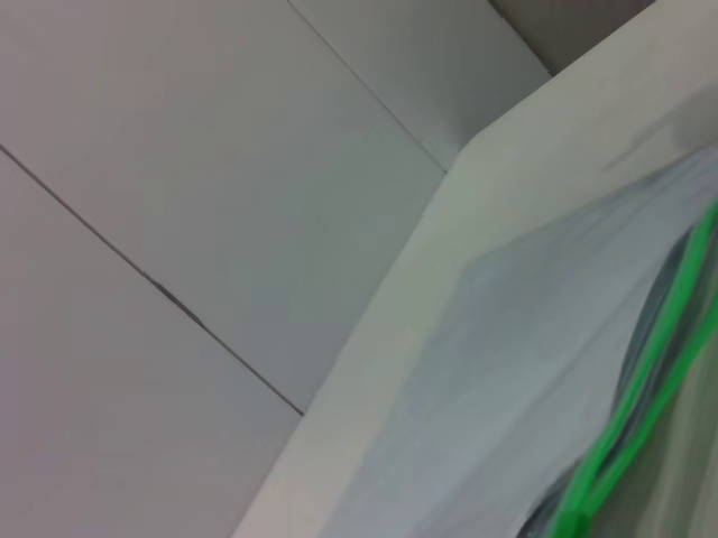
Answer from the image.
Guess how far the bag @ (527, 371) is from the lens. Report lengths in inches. 14.2 in
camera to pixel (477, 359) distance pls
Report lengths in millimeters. 417 mm
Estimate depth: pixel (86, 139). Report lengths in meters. 0.576 m
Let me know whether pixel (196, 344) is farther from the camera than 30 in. no
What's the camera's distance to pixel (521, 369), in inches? 14.5 in
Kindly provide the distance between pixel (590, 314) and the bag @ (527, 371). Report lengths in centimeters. 4.4 cm
